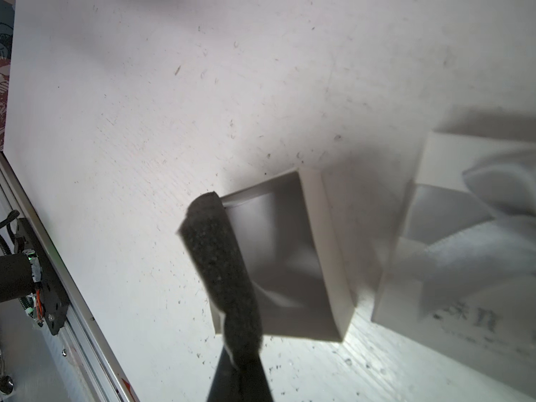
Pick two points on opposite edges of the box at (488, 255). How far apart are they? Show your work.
Real size ≈ 7.2 cm
Edge pixels: (477, 369), (501, 140)
Size in the image = √((501 - 477)² + (369 - 140)²) = 230 px
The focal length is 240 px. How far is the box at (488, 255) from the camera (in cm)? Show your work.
Depth = focal length · real size / size in the image = 240 · 7.2 / 230 = 7.5 cm
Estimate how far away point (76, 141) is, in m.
0.296
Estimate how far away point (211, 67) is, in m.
0.169
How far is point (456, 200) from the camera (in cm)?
8.1
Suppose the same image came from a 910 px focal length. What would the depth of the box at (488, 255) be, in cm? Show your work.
Depth = focal length · real size / size in the image = 910 · 7.2 / 230 = 28.5 cm
